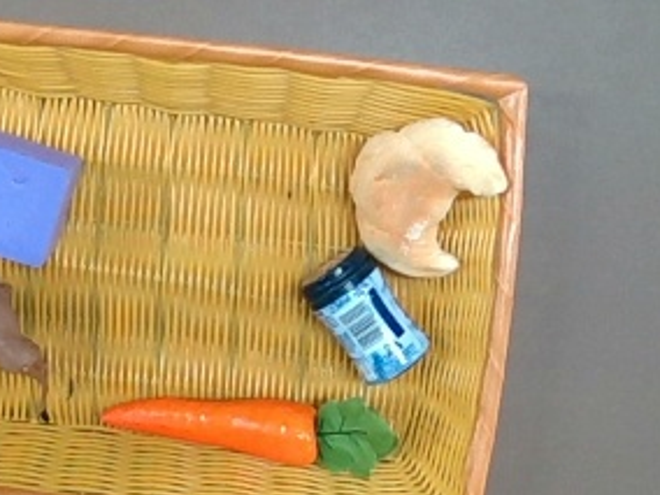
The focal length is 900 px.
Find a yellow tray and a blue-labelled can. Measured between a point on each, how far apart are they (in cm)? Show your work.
Yellow tray: at (217, 147), depth ≈ 56.5 cm
Blue-labelled can: at (352, 298), depth ≈ 54.0 cm
Difference in the image plane ≈ 12.5 cm
Depth difference = 56.5 - 54.0 = 2.5 cm
Distance = √(difference in the image plane² + depth difference²) = √(12.5² + 2.5²) = 12.7 cm
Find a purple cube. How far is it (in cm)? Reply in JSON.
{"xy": [17, 187], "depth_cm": 50.9}
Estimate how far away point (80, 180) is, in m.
0.565
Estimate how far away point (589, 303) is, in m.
0.575
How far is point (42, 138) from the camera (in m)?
0.562
